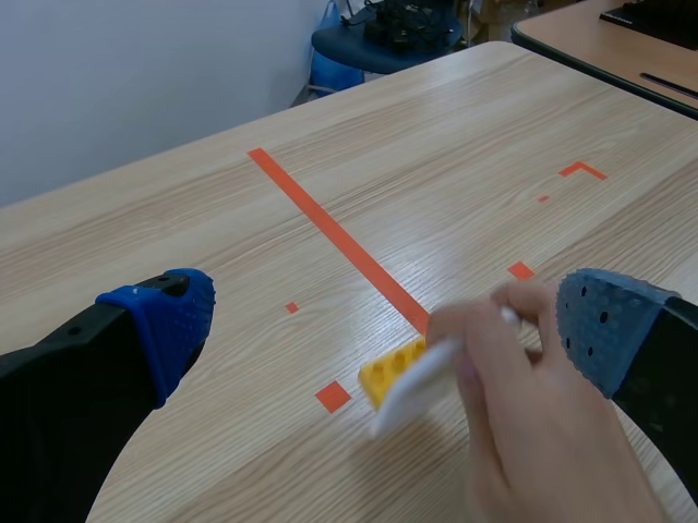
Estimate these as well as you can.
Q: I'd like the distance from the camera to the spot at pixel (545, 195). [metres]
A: 0.487 meters.
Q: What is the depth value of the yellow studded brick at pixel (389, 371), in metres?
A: 0.271 meters.
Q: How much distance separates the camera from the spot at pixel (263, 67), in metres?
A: 1.545 meters.
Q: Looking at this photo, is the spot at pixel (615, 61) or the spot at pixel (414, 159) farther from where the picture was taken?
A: The spot at pixel (615, 61).
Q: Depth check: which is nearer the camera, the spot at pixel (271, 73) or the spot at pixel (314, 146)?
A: The spot at pixel (314, 146).
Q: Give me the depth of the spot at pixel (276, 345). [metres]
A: 0.355 meters.
